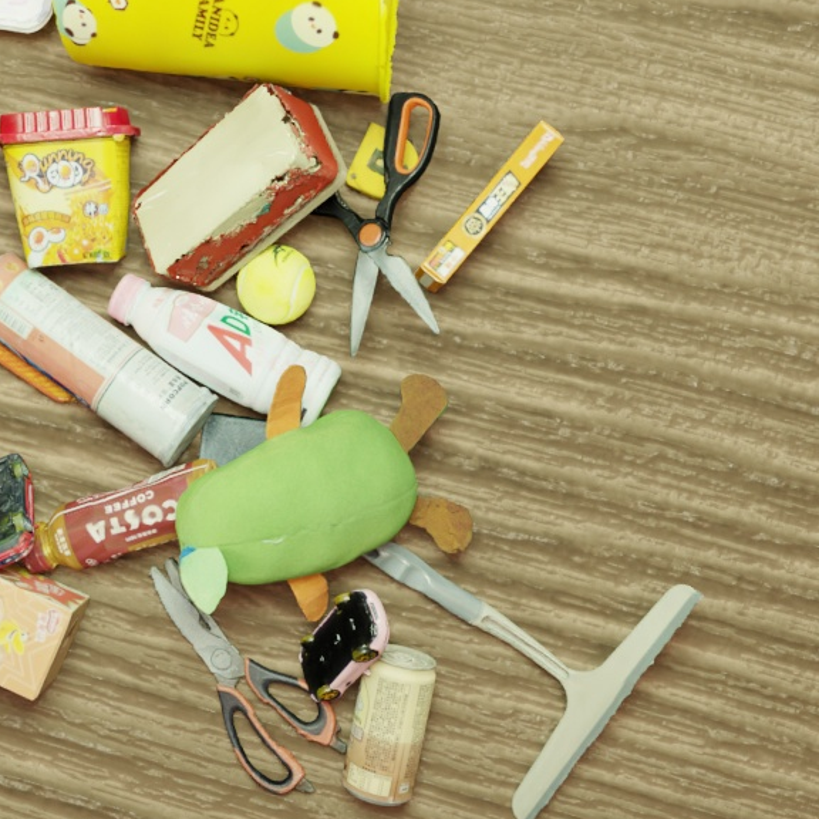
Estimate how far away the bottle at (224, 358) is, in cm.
108.0
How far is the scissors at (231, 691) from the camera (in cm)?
109.0
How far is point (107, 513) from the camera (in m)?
1.046
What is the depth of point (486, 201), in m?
1.057
